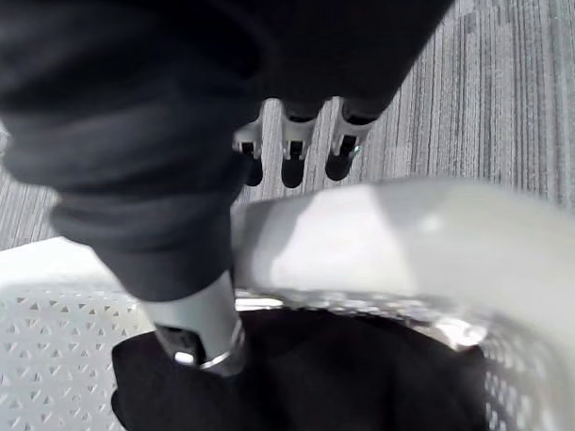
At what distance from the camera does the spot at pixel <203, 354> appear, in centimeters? approx. 7.1 cm
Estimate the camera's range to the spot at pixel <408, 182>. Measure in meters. approx. 0.064 m
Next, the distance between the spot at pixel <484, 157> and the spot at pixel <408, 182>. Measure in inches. approx. 22.2 in
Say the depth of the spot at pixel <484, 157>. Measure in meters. approx. 0.517 m
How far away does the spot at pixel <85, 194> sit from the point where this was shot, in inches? approx. 1.7 in
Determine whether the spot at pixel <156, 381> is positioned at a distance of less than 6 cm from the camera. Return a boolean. false
